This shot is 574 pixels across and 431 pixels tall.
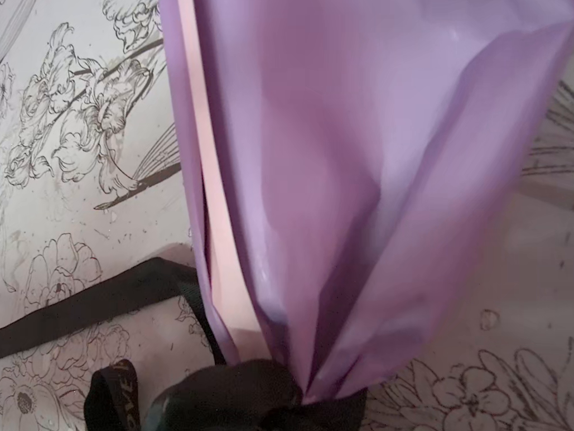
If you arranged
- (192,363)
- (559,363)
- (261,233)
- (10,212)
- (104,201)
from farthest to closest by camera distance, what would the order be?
1. (10,212)
2. (104,201)
3. (192,363)
4. (559,363)
5. (261,233)

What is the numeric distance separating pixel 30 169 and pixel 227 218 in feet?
0.931

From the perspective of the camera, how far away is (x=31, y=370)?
250 millimetres

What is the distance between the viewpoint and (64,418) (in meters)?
0.224

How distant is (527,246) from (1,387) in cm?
36.3

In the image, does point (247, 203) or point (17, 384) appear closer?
point (247, 203)

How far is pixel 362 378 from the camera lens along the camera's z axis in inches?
4.58

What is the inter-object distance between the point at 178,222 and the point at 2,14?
0.368 metres

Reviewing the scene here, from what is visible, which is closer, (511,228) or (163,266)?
(511,228)

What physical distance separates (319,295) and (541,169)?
0.084 meters

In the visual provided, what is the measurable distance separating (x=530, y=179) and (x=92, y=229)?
0.235 metres

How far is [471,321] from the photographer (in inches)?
5.56

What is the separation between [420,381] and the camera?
0.470 feet

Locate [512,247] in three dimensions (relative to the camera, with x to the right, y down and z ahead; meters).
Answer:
(0.071, 0.011, 0.141)

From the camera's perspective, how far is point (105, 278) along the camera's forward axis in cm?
22.8

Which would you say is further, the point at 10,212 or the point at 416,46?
the point at 10,212

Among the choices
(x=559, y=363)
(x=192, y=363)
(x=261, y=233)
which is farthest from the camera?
(x=192, y=363)

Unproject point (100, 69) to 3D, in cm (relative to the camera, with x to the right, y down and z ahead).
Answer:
(-14.1, -10.3, 26.9)

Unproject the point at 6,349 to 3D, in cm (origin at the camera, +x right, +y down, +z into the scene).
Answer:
(-23.7, 10.5, 26.9)

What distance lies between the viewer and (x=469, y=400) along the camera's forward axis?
13.7 centimetres

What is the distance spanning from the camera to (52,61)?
0.306 metres

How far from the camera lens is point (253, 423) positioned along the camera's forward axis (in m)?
0.099
